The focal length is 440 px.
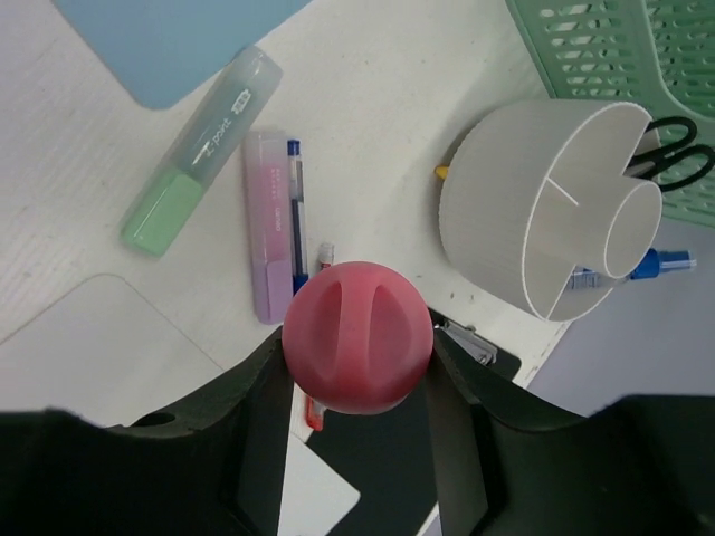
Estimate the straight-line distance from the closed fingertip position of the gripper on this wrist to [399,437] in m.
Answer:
0.291

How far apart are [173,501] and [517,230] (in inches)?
9.16

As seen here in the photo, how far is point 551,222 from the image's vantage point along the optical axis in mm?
277

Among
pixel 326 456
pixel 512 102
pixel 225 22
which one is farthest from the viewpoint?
pixel 326 456

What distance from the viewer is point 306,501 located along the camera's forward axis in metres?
0.367

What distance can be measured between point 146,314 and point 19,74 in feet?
0.410

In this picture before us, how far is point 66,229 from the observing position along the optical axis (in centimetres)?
20.9

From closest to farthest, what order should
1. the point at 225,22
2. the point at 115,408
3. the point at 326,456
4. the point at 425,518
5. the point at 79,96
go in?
the point at 79,96
the point at 225,22
the point at 115,408
the point at 326,456
the point at 425,518

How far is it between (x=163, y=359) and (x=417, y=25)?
25.5cm

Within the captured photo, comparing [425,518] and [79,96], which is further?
[425,518]

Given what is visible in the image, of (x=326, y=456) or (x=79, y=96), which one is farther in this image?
(x=326, y=456)

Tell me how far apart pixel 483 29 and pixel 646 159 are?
0.142m

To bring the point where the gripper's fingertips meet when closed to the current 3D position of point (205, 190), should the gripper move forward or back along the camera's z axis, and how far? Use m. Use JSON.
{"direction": "forward", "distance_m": 0.075}

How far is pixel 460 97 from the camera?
311mm

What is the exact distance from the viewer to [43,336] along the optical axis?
218 millimetres

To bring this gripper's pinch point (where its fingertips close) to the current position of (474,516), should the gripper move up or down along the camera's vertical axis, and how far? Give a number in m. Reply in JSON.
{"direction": "down", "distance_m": 0.021}

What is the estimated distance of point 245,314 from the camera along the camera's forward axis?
0.277 meters

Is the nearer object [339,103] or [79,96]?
[79,96]

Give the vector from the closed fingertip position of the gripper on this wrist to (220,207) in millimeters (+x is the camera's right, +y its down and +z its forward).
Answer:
(-78, -59, 97)

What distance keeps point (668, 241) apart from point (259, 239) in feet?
1.565

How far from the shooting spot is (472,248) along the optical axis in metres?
0.291

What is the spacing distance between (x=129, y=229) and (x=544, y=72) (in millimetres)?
314

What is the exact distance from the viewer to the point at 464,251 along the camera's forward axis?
0.301 m

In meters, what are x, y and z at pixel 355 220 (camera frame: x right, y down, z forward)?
(-0.005, -0.034, 0.298)

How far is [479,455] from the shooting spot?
7.3cm

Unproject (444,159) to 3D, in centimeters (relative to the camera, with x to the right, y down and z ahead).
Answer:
(5.9, -8.2, 32.2)

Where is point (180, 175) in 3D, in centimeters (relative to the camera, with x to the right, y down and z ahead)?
(-8.9, -4.7, 21.4)
